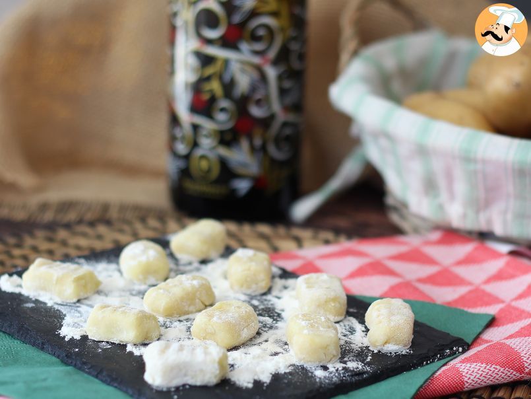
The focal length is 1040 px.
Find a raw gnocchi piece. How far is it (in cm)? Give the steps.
Pixel: (185, 363)
Endpoints: (146, 365), (227, 362)
Size in the image = sqrt((227 - 146)^2 + (365 - 362)^2) = 81 px
Actual size: about 3.2 cm
Distance = focal length * actual size / size in the image = 1040 * 3.2 / 81 = 41.1 cm
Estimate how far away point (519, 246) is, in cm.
57.4
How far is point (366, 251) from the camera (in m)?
0.58
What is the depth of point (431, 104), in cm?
59.9
